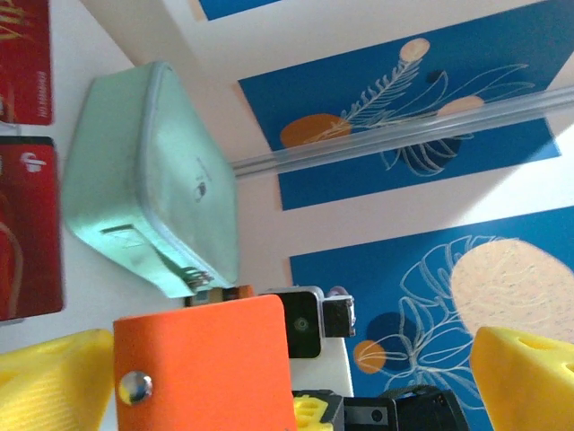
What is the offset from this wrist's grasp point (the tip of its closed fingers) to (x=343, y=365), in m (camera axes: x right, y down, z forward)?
(0.033, 0.057, 0.121)

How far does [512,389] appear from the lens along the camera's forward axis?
0.253 ft

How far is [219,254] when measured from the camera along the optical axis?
18.50 inches

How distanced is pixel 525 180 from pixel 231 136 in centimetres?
64.0

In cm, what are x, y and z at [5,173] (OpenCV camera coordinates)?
(-13.8, -2.0, 17.1)

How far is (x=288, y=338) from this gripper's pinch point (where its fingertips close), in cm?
13.3

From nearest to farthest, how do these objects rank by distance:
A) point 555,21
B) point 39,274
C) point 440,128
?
1. point 39,274
2. point 555,21
3. point 440,128

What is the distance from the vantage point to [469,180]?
77.7 centimetres

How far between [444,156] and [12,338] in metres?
0.82

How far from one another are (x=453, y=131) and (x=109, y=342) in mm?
871

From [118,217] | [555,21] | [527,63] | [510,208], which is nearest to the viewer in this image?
[118,217]

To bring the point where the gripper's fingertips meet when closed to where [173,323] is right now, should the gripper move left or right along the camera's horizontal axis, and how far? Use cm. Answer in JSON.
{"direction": "left", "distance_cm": 2.5}

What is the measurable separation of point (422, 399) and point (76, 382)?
25.1 centimetres

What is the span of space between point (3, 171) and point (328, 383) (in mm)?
210

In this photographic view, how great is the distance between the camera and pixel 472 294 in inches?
27.63

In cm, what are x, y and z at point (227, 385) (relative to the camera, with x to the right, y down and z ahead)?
(-1.4, 4.0, 8.2)

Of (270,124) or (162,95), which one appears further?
(270,124)

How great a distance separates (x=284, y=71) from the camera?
0.61 meters

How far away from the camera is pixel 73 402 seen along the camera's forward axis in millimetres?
77

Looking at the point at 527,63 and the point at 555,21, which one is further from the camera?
the point at 527,63

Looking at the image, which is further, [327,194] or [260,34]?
[327,194]

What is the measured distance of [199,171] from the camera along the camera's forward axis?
18.18 inches

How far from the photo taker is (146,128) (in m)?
0.35

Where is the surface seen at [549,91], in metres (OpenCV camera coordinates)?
(0.584, -0.276, 0.778)

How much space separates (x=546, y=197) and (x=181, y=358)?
34.48 inches

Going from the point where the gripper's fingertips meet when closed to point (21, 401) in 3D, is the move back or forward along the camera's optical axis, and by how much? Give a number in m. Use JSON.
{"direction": "back", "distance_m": 0.030}

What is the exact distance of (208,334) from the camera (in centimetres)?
8.0
